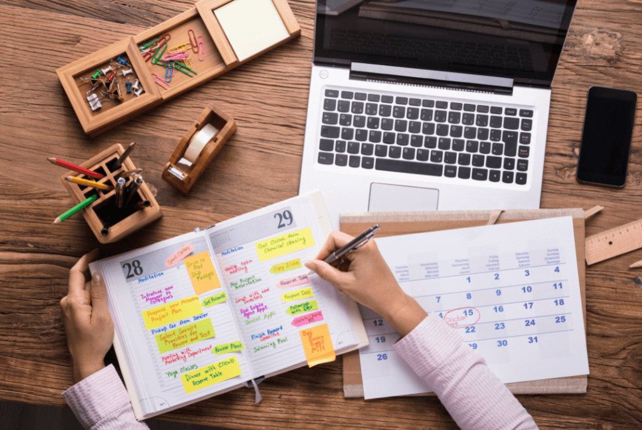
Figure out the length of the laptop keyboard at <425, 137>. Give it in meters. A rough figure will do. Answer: 0.28 metres
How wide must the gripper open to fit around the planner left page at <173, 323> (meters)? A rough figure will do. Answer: 0.15 metres
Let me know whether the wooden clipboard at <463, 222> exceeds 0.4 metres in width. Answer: No
